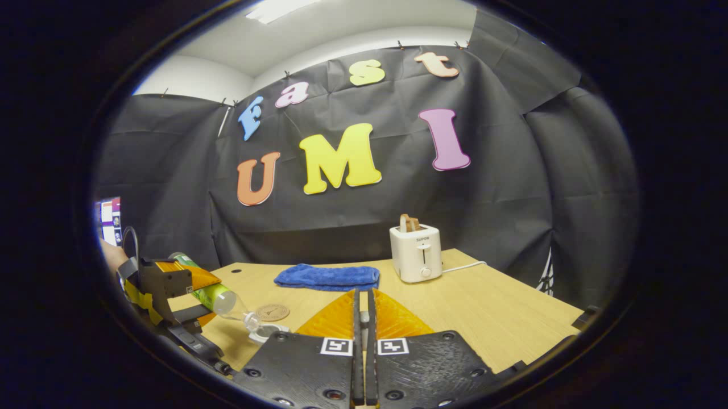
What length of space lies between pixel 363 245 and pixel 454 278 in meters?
0.394

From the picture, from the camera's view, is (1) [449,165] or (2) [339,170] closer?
(1) [449,165]

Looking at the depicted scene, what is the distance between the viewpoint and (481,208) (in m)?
0.600

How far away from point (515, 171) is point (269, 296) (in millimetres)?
1010

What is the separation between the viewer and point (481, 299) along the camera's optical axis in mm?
285

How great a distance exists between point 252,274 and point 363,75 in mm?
1300

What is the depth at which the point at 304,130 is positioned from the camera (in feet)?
2.697

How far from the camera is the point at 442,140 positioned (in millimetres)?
619

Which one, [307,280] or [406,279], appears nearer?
[406,279]

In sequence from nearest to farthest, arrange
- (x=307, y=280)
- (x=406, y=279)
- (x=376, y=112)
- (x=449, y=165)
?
(x=406, y=279) → (x=307, y=280) → (x=449, y=165) → (x=376, y=112)

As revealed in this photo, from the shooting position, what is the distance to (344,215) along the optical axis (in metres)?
0.736

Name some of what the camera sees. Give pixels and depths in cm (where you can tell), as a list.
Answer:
- wooden table [495, 309]: 23.1 cm
- folded blue towel [327, 277]: 51.6 cm
- white toaster [416, 251]: 44.8 cm
- coaster [273, 311]: 35.1 cm
- bottle [214, 293]

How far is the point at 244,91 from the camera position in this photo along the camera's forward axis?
1172 millimetres

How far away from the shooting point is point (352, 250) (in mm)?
733

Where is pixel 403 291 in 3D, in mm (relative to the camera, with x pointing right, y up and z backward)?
(97, -243, -420)

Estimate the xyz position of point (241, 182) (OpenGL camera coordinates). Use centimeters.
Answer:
(-72.4, 17.4, -87.7)

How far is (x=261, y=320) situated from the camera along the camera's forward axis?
0.297m

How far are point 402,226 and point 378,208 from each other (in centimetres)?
16.2
